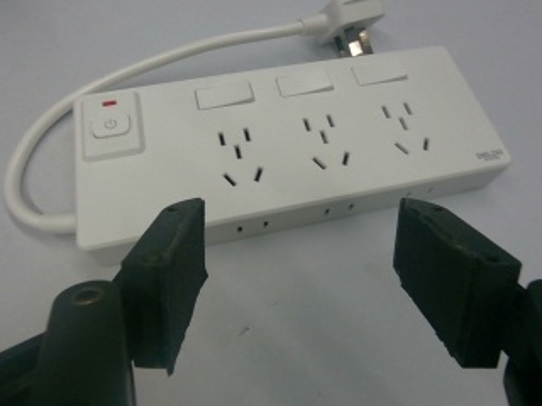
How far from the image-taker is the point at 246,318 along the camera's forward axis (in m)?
0.17

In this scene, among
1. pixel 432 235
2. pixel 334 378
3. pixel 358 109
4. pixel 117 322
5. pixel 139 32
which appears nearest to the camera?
pixel 117 322

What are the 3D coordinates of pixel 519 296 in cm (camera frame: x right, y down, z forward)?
(4.7, 1.8, 7.0)

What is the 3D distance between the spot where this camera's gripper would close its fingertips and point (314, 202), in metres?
0.06

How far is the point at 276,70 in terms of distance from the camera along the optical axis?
0.20 metres

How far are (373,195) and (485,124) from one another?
0.08 metres

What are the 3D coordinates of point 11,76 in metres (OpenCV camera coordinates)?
(-0.158, -0.077, 0.221)

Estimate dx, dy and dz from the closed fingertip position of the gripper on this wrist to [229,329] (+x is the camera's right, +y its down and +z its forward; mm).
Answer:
(-26, 51, 54)

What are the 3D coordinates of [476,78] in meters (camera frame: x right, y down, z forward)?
(0.136, -0.083, 0.244)

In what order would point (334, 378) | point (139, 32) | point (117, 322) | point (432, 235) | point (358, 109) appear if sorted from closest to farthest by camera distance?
point (117, 322) → point (432, 235) → point (334, 378) → point (358, 109) → point (139, 32)

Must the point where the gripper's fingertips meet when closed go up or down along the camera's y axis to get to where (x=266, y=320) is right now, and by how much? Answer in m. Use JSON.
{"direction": "down", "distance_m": 0.048}

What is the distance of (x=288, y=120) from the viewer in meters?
0.19

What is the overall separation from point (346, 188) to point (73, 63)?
0.19m

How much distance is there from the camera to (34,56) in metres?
0.23

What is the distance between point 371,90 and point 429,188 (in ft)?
0.20

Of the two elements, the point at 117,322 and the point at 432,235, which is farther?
the point at 432,235

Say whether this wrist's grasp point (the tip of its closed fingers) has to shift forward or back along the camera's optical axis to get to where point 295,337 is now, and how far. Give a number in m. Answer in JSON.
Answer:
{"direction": "forward", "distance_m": 0.054}

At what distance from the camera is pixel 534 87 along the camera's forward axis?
0.24 m

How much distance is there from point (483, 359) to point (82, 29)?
27.9 cm

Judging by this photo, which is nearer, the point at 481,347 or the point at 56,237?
the point at 481,347

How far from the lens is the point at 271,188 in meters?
0.17

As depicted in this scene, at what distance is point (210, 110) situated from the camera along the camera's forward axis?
188 mm

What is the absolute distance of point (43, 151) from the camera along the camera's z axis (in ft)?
0.66

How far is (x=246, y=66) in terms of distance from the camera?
236 millimetres

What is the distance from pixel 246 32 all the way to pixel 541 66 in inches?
8.03

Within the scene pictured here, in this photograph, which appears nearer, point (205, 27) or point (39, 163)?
point (39, 163)

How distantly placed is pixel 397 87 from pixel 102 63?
0.18m
